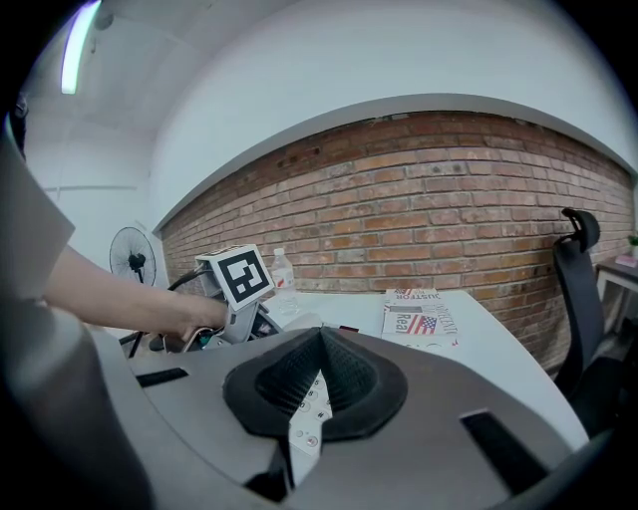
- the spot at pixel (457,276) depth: 17 in
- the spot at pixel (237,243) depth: 33 in
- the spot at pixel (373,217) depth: 21 in
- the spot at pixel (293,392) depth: 3 in
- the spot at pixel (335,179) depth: 22 in
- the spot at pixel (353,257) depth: 23 in
